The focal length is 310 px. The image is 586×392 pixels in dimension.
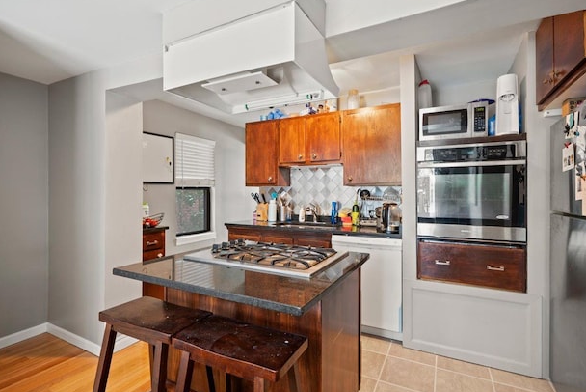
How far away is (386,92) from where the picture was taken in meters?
3.28

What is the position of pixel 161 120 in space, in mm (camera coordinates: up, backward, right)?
(890, -3679, -1545)

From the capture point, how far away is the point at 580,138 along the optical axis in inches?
60.6

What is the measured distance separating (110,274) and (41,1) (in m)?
1.90

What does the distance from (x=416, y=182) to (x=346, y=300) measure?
1365 millimetres

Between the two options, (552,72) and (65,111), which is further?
(65,111)

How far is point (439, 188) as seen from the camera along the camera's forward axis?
245 cm

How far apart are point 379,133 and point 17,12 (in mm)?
2676

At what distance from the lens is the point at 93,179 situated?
2590mm

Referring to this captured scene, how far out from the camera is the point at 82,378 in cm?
220

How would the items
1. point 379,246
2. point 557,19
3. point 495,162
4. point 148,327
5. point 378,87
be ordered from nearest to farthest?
point 148,327
point 557,19
point 495,162
point 379,246
point 378,87

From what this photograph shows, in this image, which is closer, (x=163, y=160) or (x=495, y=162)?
(x=495, y=162)

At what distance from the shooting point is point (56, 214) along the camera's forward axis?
9.42 ft

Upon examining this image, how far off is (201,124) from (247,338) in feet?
11.6

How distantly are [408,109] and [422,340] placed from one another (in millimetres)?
1908

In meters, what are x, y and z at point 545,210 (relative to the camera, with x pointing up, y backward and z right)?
(-0.10, -2.11, 1.76)

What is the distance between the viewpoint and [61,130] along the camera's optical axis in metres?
2.84

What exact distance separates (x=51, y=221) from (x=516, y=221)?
392 centimetres

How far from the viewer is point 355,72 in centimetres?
284

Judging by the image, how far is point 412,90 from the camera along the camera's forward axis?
8.36ft

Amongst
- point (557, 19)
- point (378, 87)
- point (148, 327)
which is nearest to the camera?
point (148, 327)

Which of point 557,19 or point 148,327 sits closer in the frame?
point 148,327

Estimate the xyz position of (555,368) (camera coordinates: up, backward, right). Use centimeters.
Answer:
(-112, -196, 171)
